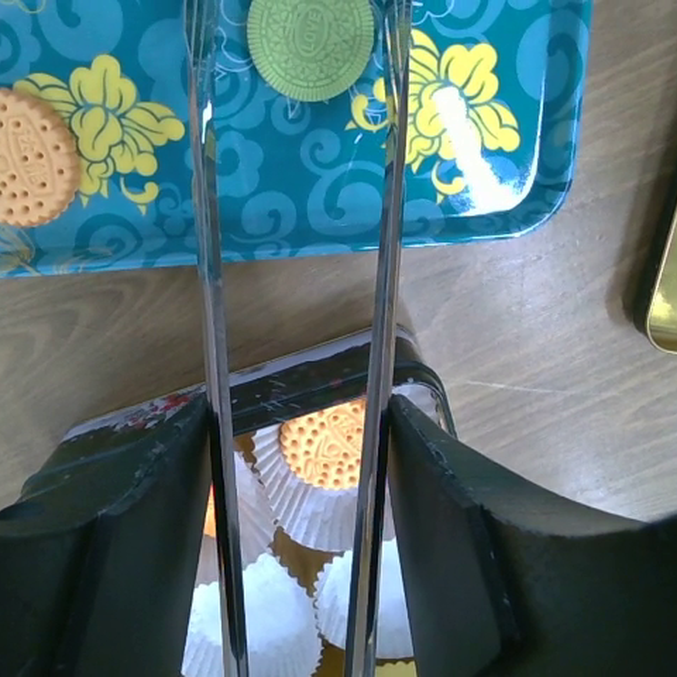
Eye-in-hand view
If someone at the camera is told to take the leftmost of the two, which do they pick, the round orange cookie at (10, 155) or the green cookie at (310, 45)?
The round orange cookie.
The arm must reach the green cookie at (310, 45), starting from the round orange cookie at (10, 155); which direction across the image is that, right or left?
Right.
If this image were split down the middle into two tiles, which tile would lack the part of the teal tray at (490, 155), left or right?
Left.
When a scanner sweeps this picture from top to bottom, does it reach the green cookie at (310, 45) earlier than the round orange cookie at (10, 155)?
Yes.
